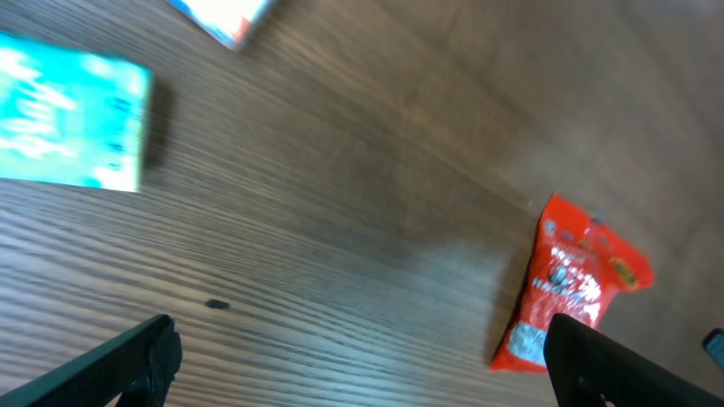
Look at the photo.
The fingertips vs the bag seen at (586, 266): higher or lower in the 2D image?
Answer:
lower
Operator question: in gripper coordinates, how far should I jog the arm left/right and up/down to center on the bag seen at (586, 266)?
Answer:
right: 192 mm, down: 113 mm
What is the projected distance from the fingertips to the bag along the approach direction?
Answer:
186 mm
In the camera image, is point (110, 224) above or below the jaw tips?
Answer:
above
